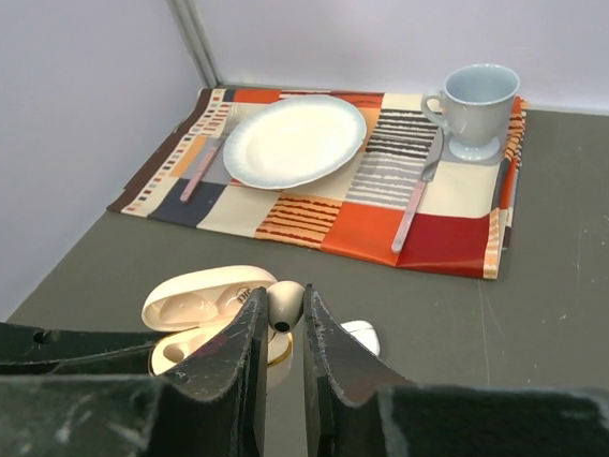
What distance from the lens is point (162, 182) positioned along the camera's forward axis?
0.667 m

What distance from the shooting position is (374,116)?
65.4 cm

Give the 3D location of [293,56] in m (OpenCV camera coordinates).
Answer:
(-0.020, -0.308, 0.760)

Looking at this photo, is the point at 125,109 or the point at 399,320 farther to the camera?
the point at 125,109

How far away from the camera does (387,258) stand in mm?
480

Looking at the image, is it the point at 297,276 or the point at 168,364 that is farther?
the point at 297,276

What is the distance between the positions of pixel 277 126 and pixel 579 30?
1.373 feet

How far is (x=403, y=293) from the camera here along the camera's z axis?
0.454 metres

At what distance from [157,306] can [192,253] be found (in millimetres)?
412

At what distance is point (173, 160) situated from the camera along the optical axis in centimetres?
70.0

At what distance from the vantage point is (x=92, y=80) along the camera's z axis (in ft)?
2.104

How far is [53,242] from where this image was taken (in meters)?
0.618

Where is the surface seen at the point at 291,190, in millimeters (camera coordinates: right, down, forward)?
(-19, -53, 591)

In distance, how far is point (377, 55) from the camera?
0.685 metres

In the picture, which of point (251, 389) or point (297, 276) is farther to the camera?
point (297, 276)

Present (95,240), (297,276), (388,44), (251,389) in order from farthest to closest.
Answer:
(388,44), (95,240), (297,276), (251,389)

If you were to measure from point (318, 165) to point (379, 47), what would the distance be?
240 mm

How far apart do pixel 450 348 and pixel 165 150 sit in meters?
0.557

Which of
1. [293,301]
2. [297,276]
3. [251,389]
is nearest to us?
[251,389]

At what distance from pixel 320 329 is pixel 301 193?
1.584 feet

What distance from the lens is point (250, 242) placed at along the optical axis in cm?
54.5

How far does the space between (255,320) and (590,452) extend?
0.086m

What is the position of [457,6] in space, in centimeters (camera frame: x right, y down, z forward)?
(20.9, -30.2, 58.2)
